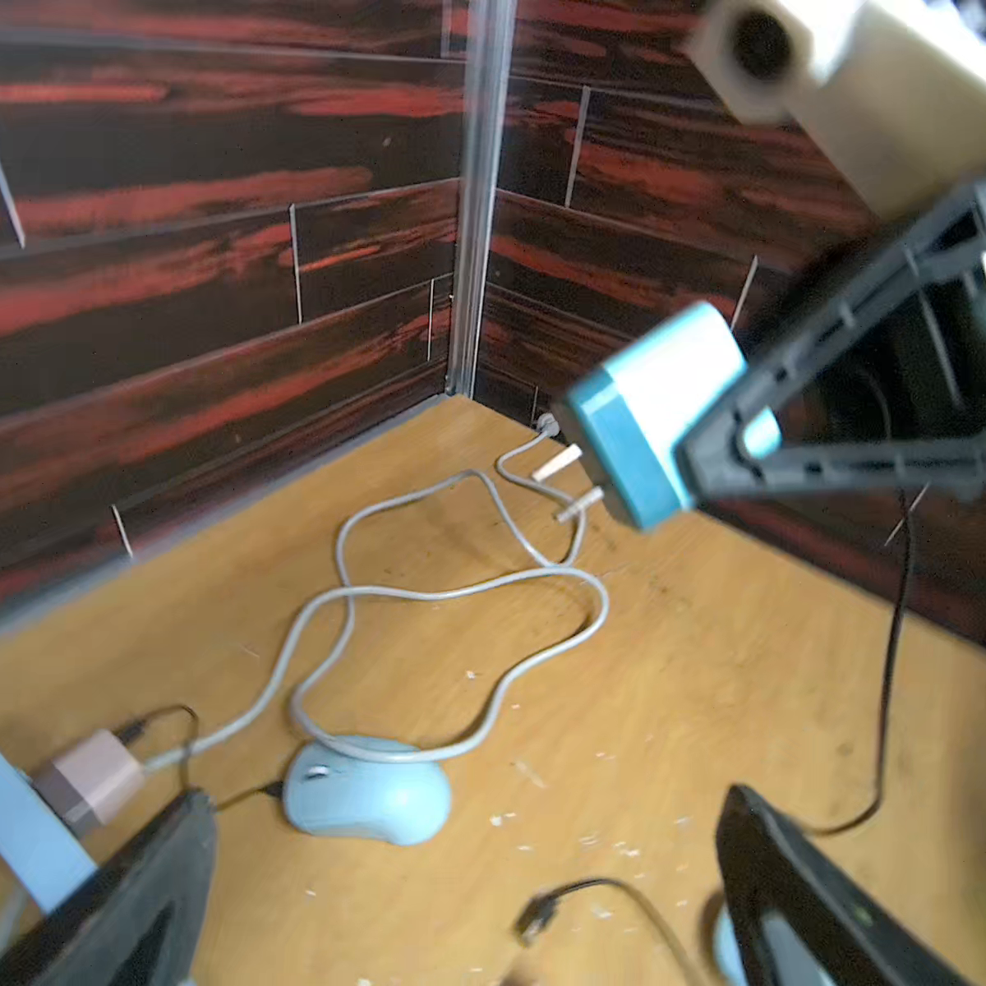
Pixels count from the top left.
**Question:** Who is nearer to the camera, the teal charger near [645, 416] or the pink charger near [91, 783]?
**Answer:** teal charger

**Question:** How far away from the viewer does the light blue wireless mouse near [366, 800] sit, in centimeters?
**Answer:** 34.7

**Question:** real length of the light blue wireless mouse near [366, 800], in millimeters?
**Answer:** 112

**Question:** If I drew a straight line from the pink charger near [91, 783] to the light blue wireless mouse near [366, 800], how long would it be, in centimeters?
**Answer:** 16.4

